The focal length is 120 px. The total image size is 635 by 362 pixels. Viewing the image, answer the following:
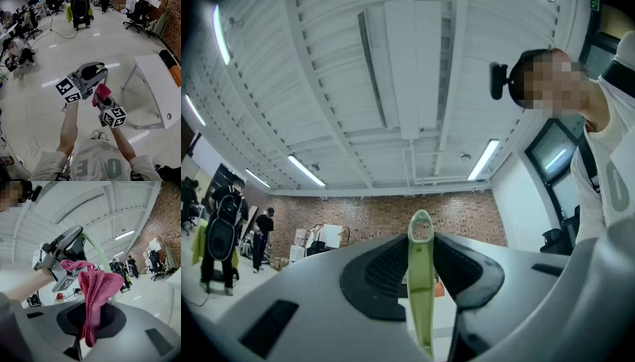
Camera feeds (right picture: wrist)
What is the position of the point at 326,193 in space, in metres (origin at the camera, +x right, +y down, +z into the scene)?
(-2.579, 0.408, 3.349)

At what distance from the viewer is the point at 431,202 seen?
2951 mm

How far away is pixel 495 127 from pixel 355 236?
154.49 inches

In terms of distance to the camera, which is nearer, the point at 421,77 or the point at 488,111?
the point at 421,77

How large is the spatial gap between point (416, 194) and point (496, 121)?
8.202 feet

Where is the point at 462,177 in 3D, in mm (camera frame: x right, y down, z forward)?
(1368, -71, 2728)

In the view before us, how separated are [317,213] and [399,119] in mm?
3589

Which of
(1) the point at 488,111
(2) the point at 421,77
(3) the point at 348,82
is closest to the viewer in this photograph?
(2) the point at 421,77

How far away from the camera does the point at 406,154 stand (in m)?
2.37

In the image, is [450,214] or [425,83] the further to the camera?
[450,214]

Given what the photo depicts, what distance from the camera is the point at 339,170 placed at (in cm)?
287.2

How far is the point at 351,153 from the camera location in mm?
2261

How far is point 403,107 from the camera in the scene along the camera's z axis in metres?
1.26

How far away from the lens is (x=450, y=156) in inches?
96.18

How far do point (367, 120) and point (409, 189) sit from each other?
1948 mm

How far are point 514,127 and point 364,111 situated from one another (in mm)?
2822

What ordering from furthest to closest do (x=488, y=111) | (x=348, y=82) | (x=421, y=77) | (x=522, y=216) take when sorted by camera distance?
1. (x=522, y=216)
2. (x=488, y=111)
3. (x=348, y=82)
4. (x=421, y=77)

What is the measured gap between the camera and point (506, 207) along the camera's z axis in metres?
2.27

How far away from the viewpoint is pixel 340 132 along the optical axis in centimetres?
185.8

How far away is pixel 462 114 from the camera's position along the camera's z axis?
1.62m

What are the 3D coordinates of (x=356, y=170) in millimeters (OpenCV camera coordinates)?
(-1188, -241, 2571)

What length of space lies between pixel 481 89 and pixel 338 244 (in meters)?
3.84

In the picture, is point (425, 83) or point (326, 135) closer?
point (425, 83)
